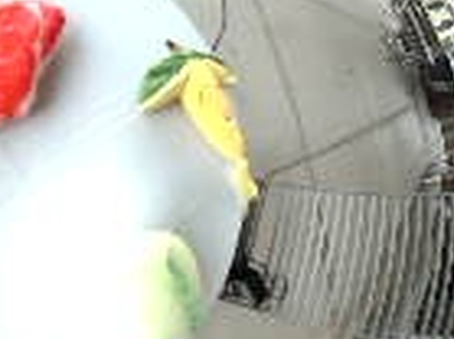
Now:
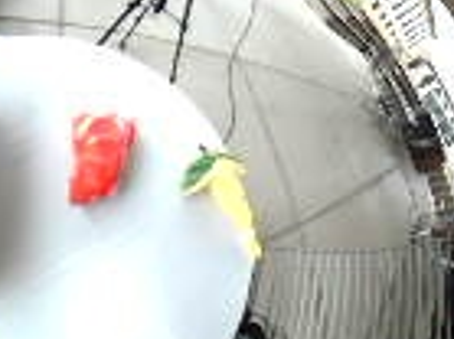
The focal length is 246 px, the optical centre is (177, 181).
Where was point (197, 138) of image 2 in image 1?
[165, 33]
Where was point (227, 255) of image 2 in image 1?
[208, 192]
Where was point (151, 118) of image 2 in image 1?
[95, 4]
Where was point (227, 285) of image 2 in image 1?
[205, 238]
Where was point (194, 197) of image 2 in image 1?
[158, 112]
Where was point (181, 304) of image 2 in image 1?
[136, 266]
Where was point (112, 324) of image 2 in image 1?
[40, 293]
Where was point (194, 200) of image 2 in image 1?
[158, 117]
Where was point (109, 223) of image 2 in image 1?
[28, 153]
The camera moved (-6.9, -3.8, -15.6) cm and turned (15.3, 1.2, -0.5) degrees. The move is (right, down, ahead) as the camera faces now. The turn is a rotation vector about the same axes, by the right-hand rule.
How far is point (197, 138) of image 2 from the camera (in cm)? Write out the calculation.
In image 1: (165, 33)
Lens distortion: too large to triangulate
Depth by eye ~ 54.1 cm
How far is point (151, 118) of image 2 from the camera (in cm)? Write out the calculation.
In image 1: (95, 4)
Lens distortion: too large to triangulate
Depth by eye ~ 50.4 cm
